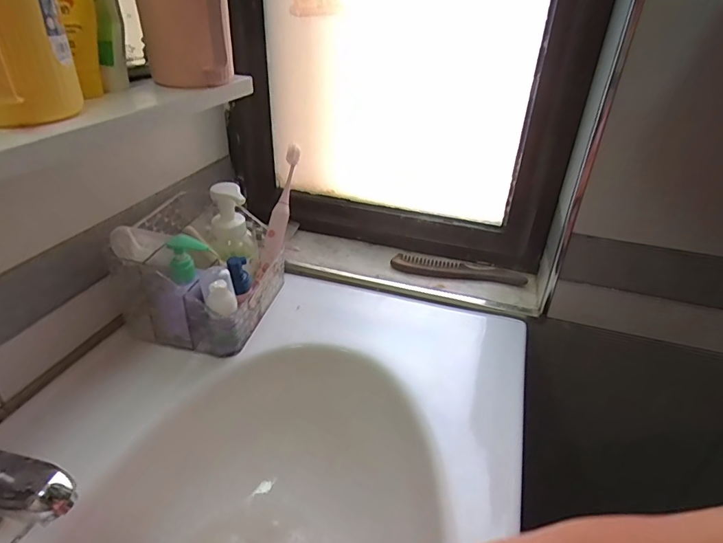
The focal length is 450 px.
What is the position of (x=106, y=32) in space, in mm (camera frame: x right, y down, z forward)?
(-223, -208, 392)

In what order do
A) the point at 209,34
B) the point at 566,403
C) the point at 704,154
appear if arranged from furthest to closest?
the point at 566,403, the point at 704,154, the point at 209,34

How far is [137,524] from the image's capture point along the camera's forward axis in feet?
1.47

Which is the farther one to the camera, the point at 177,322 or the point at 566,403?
the point at 566,403

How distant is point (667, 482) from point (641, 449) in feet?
0.17

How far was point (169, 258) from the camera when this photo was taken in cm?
50.4

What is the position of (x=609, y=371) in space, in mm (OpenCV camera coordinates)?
(330, 133, 597)

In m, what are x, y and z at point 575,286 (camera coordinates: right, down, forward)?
(0.264, 0.018, 0.555)

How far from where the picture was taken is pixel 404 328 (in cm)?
58.3

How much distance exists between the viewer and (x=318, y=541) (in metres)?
0.48

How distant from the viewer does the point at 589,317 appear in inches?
22.52

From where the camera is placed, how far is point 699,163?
0.46m

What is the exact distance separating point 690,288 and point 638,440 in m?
0.23

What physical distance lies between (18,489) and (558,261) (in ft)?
1.82

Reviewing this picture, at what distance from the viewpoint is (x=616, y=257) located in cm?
51.9

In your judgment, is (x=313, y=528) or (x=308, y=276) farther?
(x=308, y=276)

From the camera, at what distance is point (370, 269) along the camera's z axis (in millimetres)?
673

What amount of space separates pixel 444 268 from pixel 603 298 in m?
0.21

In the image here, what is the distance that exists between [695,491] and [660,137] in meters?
0.47

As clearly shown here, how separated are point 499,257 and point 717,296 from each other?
26.7 centimetres

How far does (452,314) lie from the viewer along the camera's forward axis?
60.9 cm

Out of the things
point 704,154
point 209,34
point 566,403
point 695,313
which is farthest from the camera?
point 566,403

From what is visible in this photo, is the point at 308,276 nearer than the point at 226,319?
No
